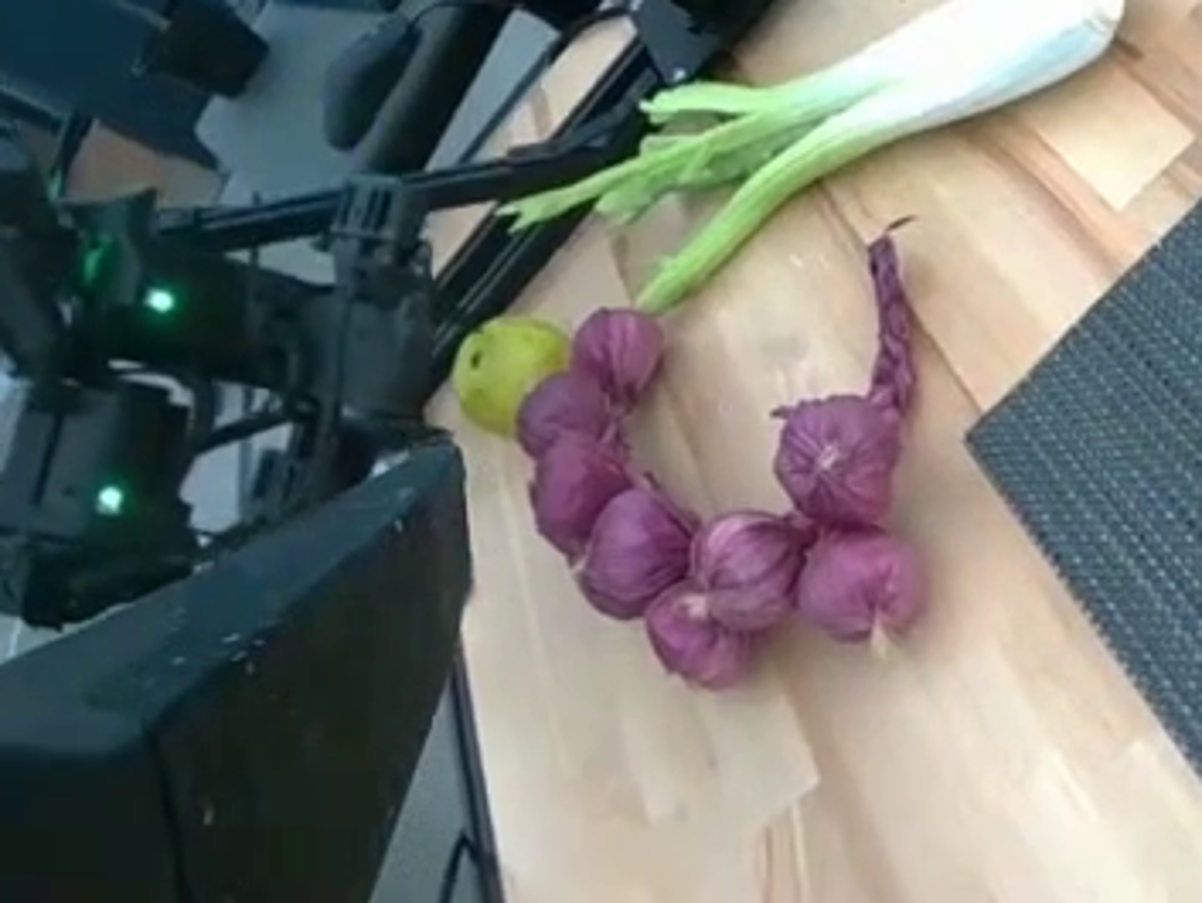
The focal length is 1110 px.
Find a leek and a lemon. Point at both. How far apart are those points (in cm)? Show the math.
Leek: at (1019, 32), depth ≈ 46.5 cm
Lemon: at (512, 349), depth ≈ 62.1 cm
Offset across the image ≈ 28.4 cm
Depth offset = 62.1 - 46.5 = 15.6 cm
Straight-line distance = √(offset across the image² + depth offset²) = √(28.4² + 15.6²) = 32.4 cm
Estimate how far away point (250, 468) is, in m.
0.545
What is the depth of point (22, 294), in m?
0.421
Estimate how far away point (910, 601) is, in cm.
41.3
